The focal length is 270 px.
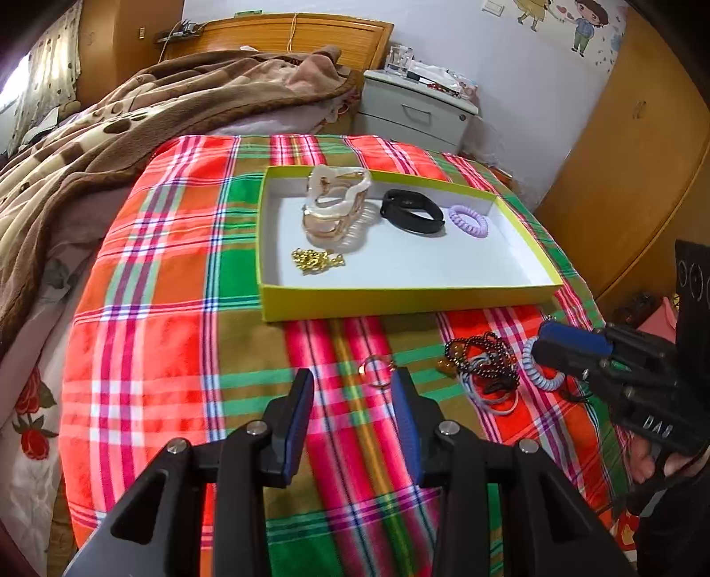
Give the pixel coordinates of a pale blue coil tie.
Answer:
(538, 377)

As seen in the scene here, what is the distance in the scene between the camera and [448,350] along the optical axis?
182mm

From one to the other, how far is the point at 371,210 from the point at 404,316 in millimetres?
120

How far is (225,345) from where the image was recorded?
15.0 cm

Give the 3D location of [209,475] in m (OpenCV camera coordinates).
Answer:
(-0.044, 0.052, 0.064)

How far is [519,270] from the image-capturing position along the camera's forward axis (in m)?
0.262

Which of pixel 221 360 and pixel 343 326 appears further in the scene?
pixel 343 326

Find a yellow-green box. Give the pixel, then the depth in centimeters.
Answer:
(398, 301), 17.2 centimeters

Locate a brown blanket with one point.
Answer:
[110,145]

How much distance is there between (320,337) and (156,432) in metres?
0.116

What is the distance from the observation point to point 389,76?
26.26 inches

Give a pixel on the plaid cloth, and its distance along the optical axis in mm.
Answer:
(177, 310), 154 mm

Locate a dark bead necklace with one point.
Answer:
[483,359]

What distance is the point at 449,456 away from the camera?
0.068 m

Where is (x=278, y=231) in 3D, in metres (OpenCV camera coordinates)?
(-0.060, -0.061, 0.215)

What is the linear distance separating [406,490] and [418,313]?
12.2 cm

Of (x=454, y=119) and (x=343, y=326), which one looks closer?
(x=343, y=326)

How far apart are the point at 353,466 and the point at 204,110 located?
1.976 feet

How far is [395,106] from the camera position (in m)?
0.738

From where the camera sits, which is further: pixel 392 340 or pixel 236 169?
pixel 236 169

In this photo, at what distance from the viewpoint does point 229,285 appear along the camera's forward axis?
17.6 cm

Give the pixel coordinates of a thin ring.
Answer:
(378, 370)

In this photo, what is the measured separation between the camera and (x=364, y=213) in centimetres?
25.0
